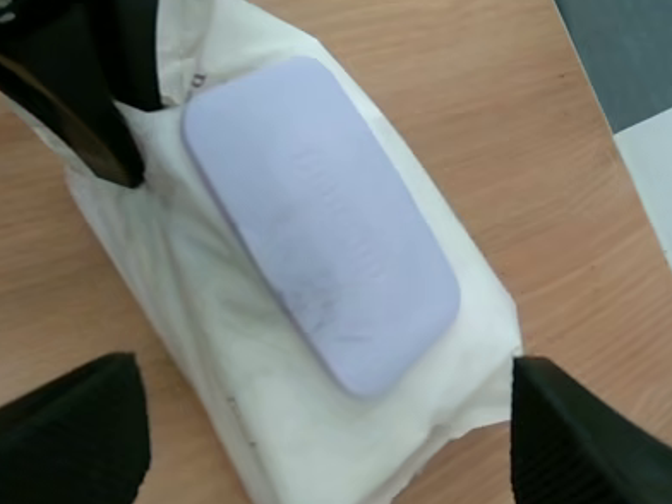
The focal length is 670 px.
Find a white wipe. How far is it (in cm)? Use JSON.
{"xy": [324, 456], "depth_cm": 21.7}
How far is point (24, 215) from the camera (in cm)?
25.2
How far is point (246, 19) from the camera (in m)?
0.257
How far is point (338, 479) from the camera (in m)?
0.217
